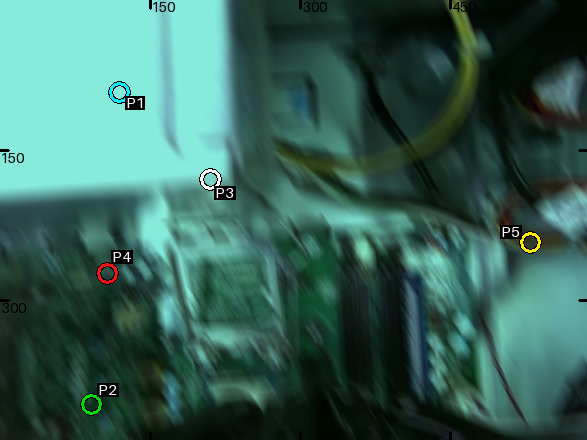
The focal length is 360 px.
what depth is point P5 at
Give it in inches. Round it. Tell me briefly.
The z-distance from the camera to point P5 is 6 inches.

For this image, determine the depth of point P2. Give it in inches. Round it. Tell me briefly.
From the lens, point P2 is about 7 inches away.

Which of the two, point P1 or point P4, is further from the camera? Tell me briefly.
Of the two, point P1 and point P4, the farther is point P4.

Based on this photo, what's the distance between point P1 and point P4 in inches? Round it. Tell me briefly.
The distance from point P1 to point P4 is 6 inches.

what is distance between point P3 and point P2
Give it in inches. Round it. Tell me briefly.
The actual distance between point P3 and point P2 is close to 8 inches.

